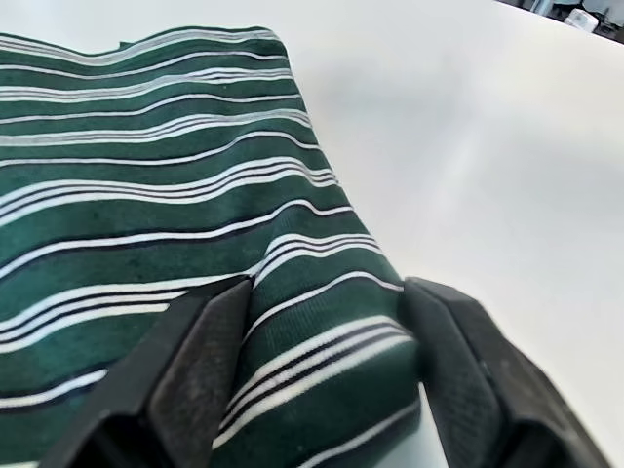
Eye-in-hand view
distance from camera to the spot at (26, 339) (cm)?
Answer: 8.1cm
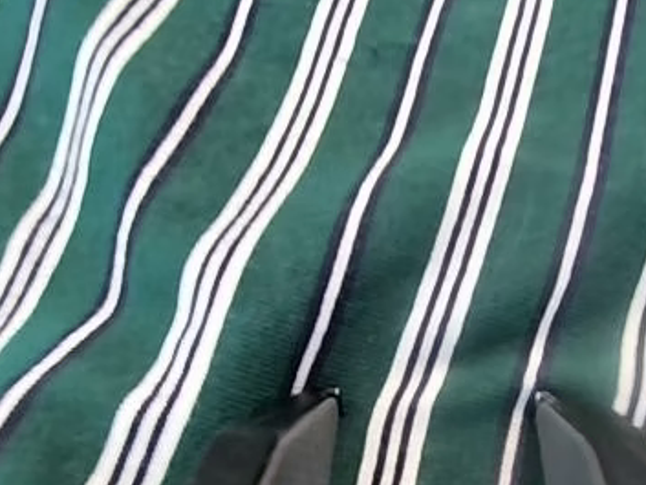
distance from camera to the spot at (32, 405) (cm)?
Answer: 10.4cm
